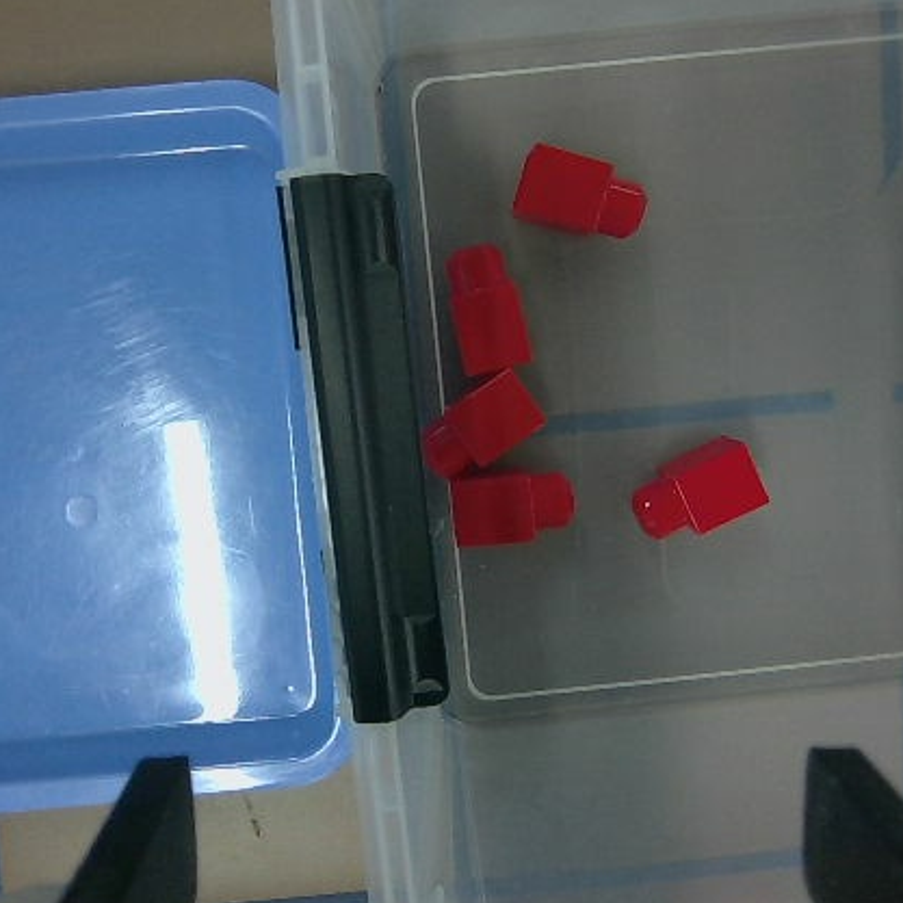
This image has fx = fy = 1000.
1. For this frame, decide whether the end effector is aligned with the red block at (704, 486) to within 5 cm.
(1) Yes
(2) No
(2) No
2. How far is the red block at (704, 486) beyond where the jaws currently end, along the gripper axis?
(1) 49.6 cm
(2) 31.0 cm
(2) 31.0 cm
